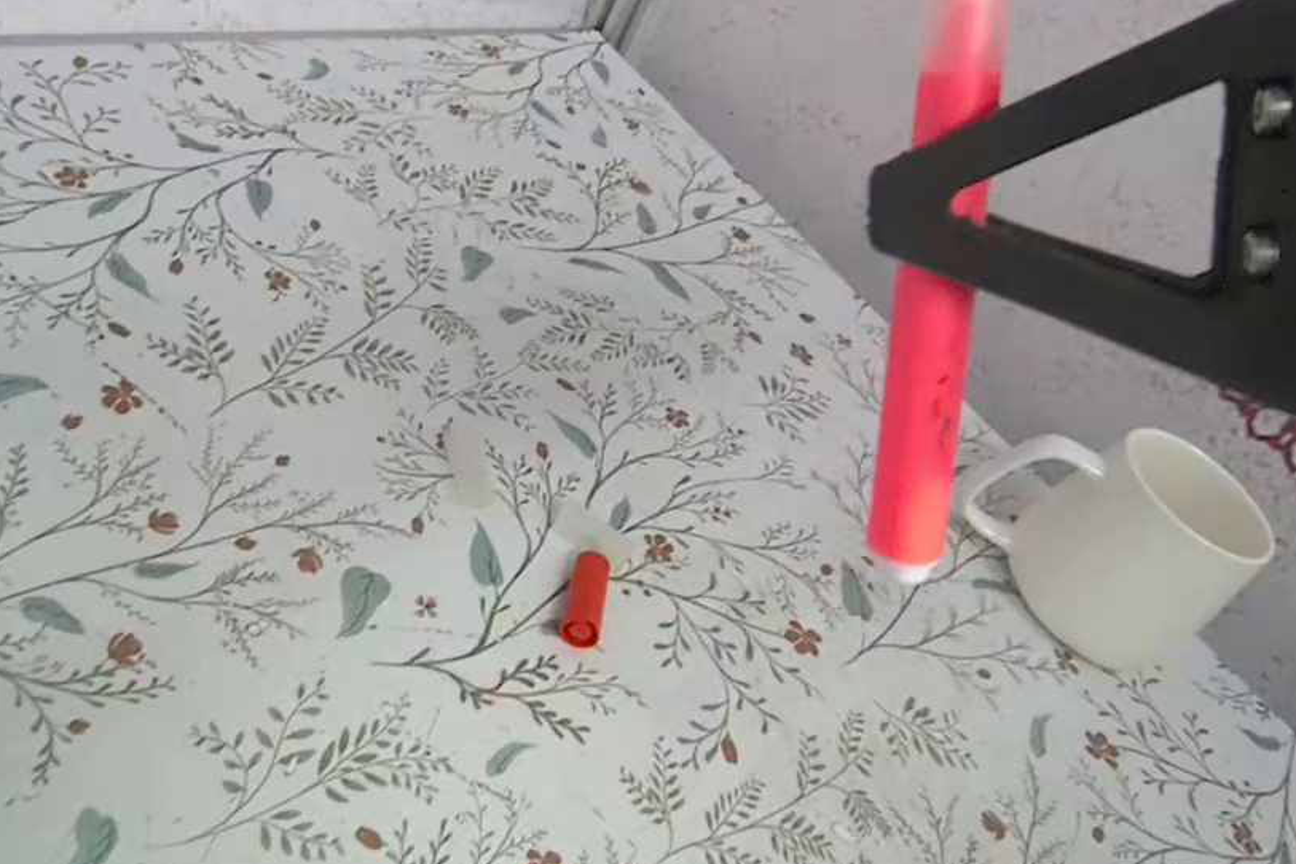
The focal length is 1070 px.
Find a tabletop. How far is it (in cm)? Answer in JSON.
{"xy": [43, 412], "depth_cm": 41.8}
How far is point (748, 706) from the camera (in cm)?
45.2
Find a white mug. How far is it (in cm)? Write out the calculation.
Pixel: (1119, 547)
Opposite edges: (1021, 599), (1203, 454)
Span in the image = sqrt((1203 - 1021)^2 + (599 - 454)^2) = 233 px
Physical span: about 11.5 cm
Depth = focal length * physical span / span in the image = 1070 * 11.5 / 233 = 52.8 cm
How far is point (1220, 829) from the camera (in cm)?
51.0
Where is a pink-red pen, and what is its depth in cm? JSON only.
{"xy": [936, 380], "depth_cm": 22.0}
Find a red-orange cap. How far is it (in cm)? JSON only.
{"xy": [585, 598], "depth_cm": 44.0}
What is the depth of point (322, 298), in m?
0.518
